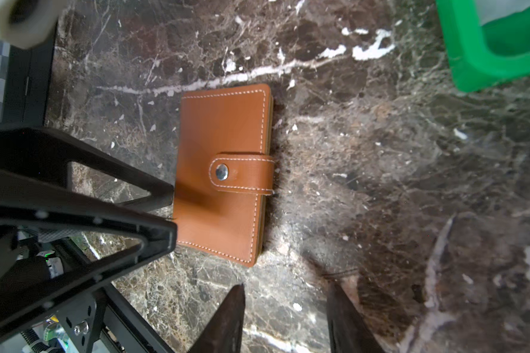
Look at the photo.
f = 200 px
- right of the claw: the green tray seen at (522, 44)? Write 1 for yes and 0 for no.
- 1
- On which side, left or right, of the fingers is the tan-brown leather-look card holder seen at (225, 164)?
- left
- Would you say the end effector should go up or down, in its camera view, to point directly at the tan-brown leather-look card holder seen at (225, 164)?
- up
